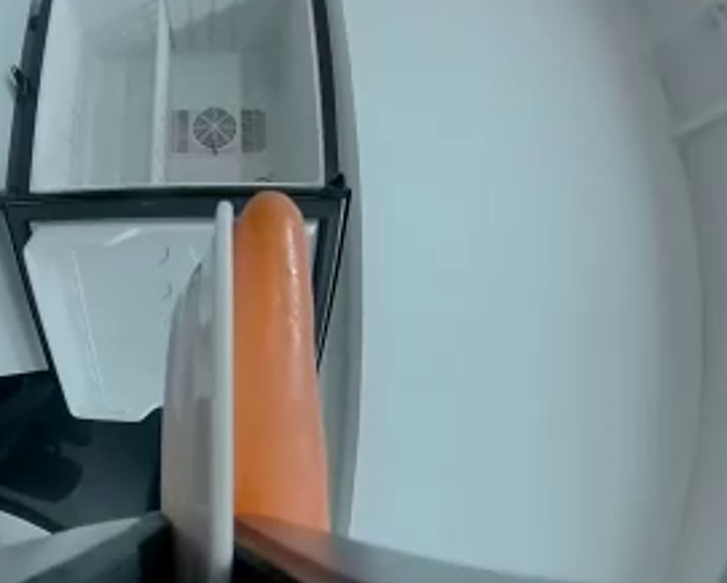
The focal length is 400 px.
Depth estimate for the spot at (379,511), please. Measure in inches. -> I'd say 43.5 inches.
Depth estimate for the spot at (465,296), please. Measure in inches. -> I'd say 50.9 inches.
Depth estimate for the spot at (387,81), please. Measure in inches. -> I'd say 55.6 inches.
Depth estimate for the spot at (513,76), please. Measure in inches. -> I'd say 64.9 inches.
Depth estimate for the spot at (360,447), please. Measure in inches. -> I'd say 43.5 inches.
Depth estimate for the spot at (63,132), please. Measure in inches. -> I'd say 19.7 inches.
